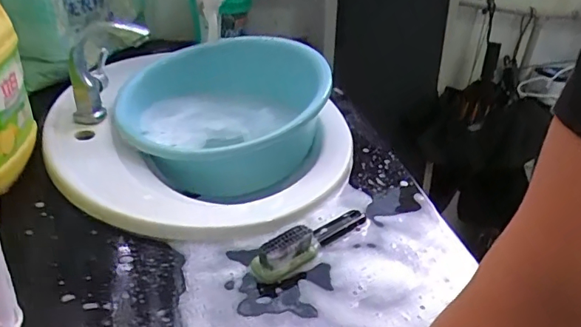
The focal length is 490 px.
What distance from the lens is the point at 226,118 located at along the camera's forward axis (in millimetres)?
858

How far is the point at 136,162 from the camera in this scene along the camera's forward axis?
0.67 meters

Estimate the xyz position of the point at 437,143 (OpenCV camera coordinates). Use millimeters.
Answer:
(383, -51, 1281)

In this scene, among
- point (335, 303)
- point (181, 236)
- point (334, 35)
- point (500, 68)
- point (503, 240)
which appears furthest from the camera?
point (500, 68)

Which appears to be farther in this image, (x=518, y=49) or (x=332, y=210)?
(x=518, y=49)

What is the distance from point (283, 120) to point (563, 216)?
665mm

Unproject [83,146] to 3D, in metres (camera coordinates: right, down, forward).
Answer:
(-0.292, -0.025, 0.692)

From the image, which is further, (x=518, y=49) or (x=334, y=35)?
(x=518, y=49)

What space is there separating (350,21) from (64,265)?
2.686 feet

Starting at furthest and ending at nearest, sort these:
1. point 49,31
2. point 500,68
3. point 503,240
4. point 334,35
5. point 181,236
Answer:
point 500,68
point 334,35
point 49,31
point 181,236
point 503,240

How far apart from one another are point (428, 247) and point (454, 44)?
0.76 m

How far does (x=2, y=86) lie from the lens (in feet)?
1.82

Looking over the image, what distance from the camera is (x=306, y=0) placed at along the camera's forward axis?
1.10 meters

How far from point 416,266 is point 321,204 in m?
0.14

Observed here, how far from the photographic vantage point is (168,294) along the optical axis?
488 millimetres

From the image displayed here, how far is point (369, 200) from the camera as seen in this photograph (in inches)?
25.59

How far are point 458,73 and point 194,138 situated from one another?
0.75m

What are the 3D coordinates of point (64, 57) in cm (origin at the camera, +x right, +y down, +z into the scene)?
(-38.6, -18.1, 83.8)

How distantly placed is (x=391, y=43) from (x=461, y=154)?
0.35 metres

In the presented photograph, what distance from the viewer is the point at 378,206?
25.37 inches

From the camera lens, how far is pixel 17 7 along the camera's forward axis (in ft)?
2.50

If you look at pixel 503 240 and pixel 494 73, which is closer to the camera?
pixel 503 240

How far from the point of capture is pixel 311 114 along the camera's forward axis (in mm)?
693
